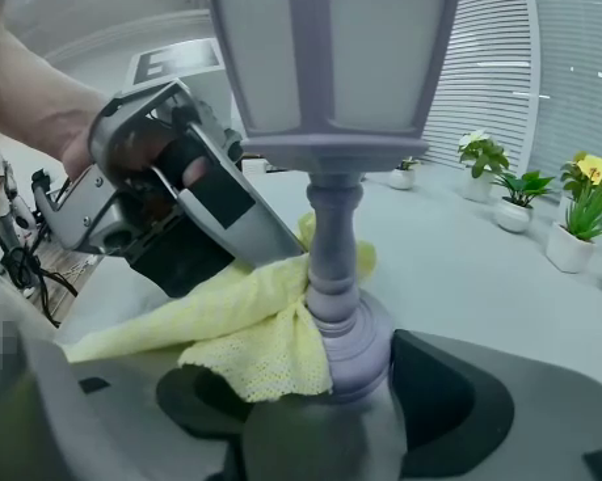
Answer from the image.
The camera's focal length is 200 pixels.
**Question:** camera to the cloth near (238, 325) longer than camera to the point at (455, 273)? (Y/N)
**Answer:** N

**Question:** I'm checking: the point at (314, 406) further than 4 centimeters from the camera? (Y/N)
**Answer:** Y

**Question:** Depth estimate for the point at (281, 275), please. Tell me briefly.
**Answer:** 9.3 centimeters from the camera.

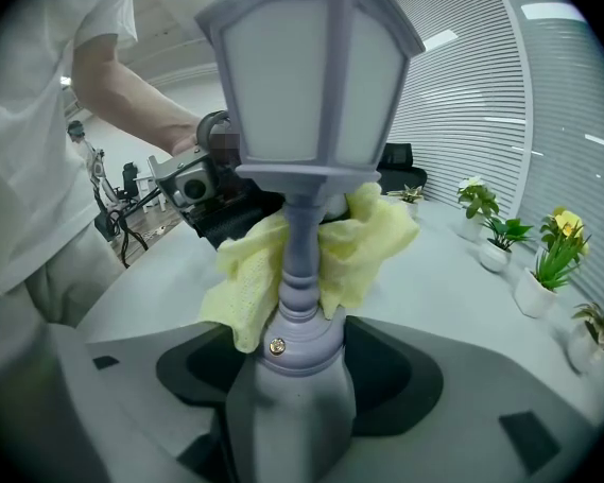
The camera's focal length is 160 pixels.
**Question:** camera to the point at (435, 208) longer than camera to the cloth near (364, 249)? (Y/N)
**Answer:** Y

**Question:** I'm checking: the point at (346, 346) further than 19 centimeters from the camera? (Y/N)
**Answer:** N

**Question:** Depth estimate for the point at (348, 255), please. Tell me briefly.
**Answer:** 8.3 centimeters from the camera.

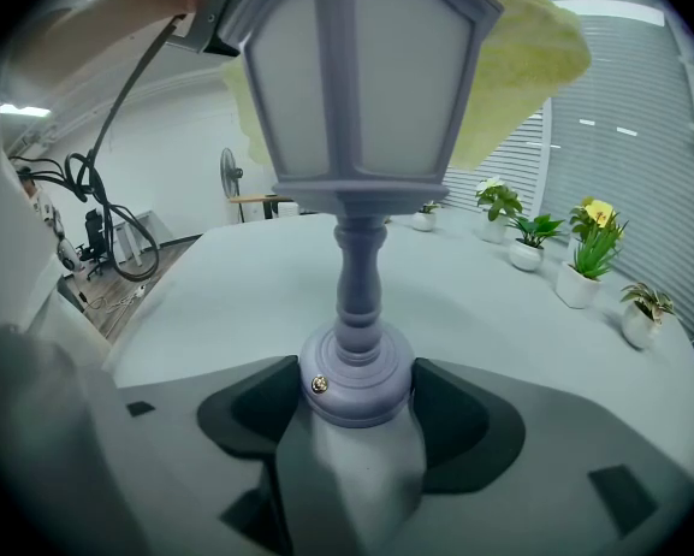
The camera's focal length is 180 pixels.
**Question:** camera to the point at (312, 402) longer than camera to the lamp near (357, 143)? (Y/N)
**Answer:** Y

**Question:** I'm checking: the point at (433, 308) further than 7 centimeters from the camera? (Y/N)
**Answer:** Y

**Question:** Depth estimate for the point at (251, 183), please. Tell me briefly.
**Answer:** 261.8 centimeters from the camera.

